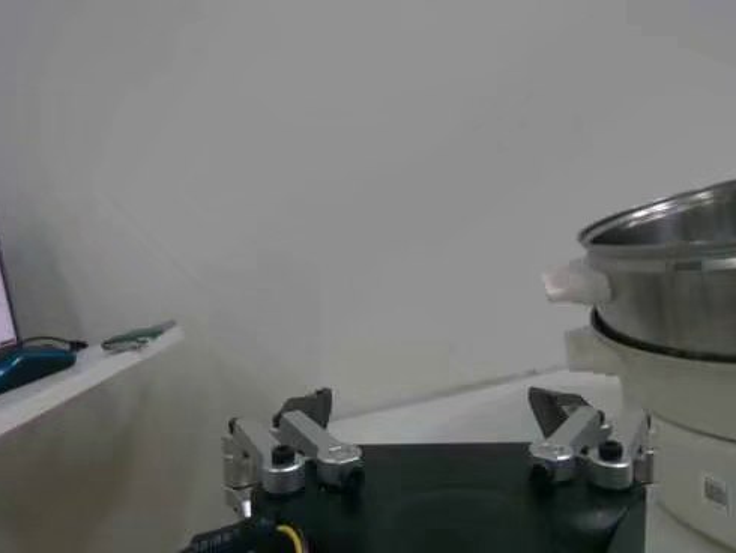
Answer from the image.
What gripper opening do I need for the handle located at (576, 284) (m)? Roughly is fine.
0.05 metres
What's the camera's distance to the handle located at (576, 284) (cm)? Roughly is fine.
38 centimetres
